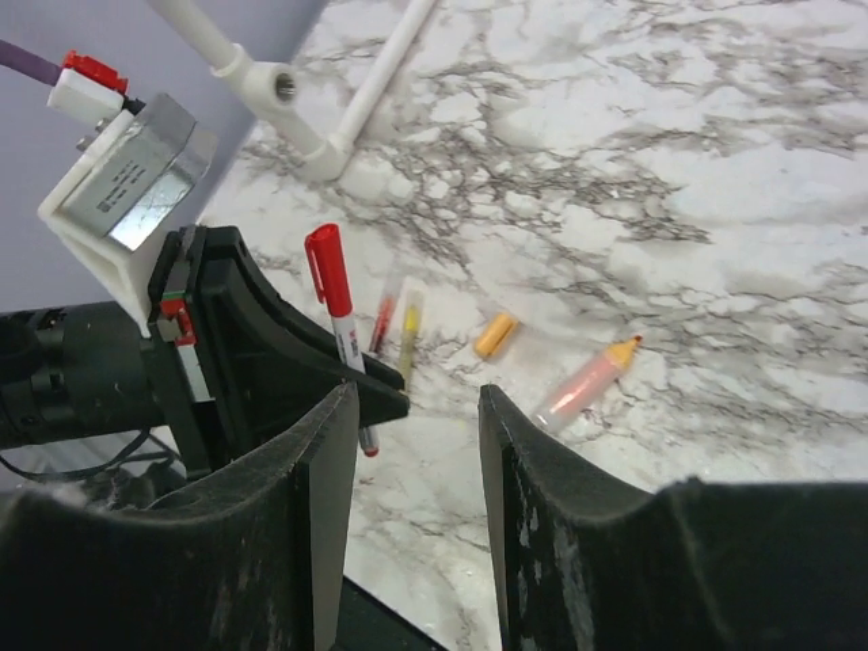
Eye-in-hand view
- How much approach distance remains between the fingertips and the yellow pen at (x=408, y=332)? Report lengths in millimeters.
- 236 mm
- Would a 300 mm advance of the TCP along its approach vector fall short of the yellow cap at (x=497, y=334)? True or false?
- false
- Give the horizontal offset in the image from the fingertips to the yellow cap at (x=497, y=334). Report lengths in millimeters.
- 56 mm to the right
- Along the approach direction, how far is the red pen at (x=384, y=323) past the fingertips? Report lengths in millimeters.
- 252 mm
